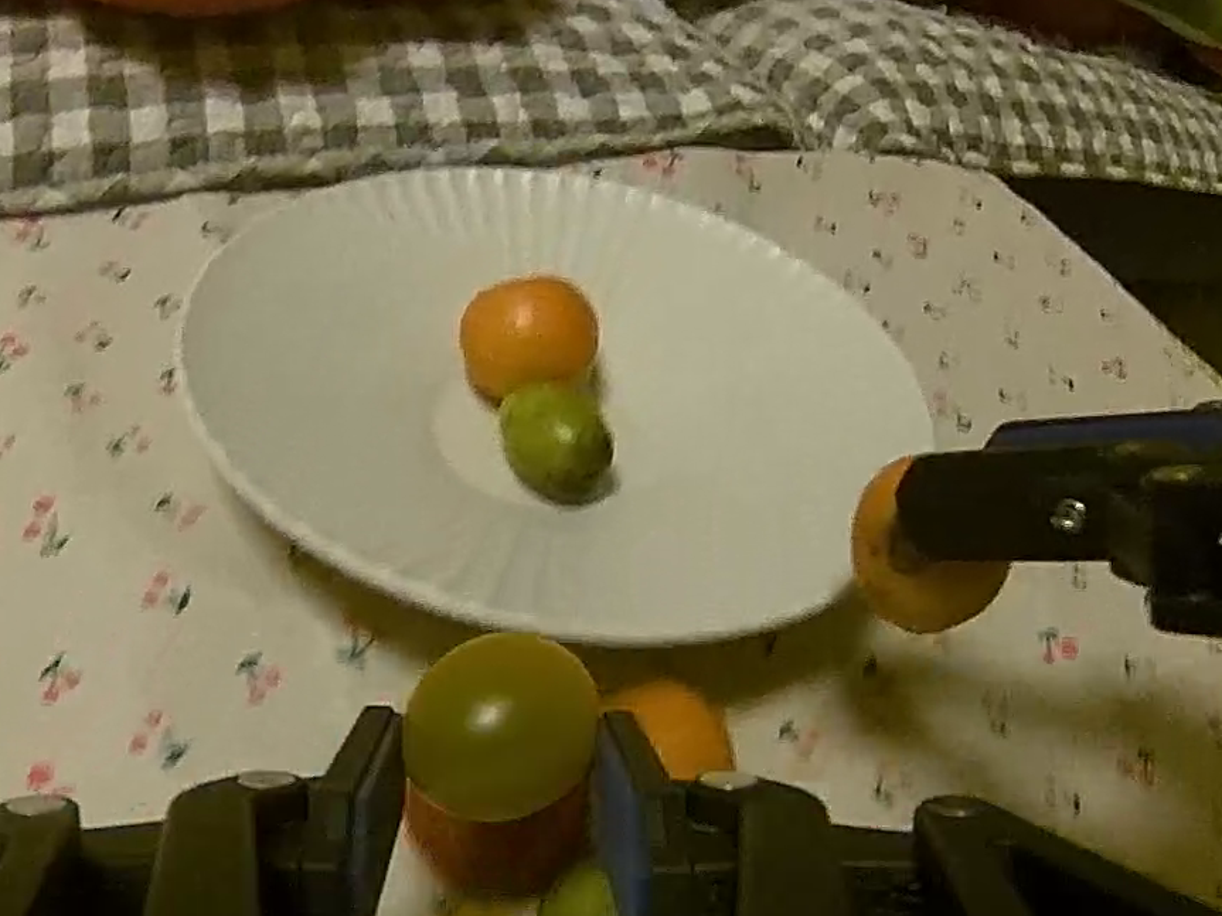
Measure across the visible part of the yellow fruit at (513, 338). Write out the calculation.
True size ~ 4.1 cm
Opposite edges: (462, 352), (596, 318)
Size in the image = sqrt((596 - 462)**2 + (352 - 318)**2) = 138 px
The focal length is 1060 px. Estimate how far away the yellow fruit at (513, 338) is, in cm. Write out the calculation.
Distance = focal length * true size / size in the image = 1060 * 4.1 / 138 = 31.5 cm
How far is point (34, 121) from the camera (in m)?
0.360
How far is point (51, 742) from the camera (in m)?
0.217
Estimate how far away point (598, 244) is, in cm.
35.5
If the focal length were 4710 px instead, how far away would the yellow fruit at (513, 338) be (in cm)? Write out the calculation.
Distance = focal length * true size / size in the image = 4710 * 4.1 / 138 = 139.9 cm
